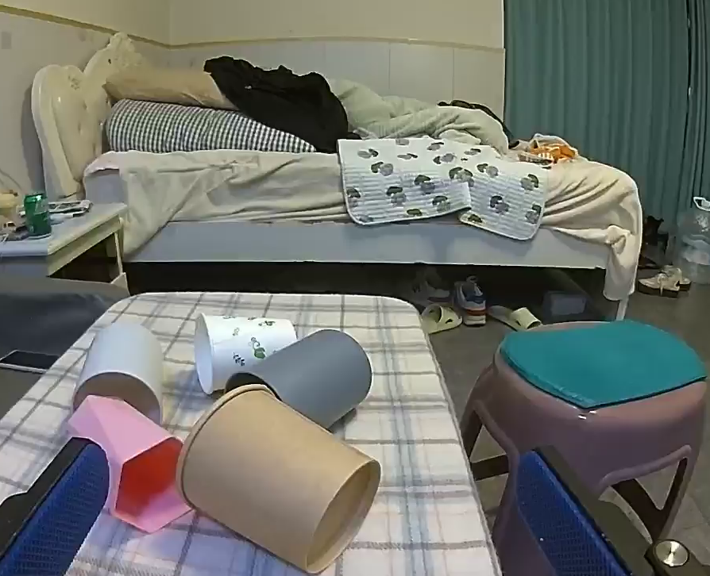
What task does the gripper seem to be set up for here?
Picking up or sorting cups
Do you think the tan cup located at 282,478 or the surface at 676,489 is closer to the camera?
The tan cup located at 282,478.
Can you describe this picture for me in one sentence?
Several cups lie on their sides on a plaid-covered surface in a bedroom, with a stool to the right and an unmade bed behind.
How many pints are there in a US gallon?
There are eight pints in a US gallon.
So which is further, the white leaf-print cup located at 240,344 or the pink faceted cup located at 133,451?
The white leaf-print cup.
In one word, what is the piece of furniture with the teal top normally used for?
Sitting
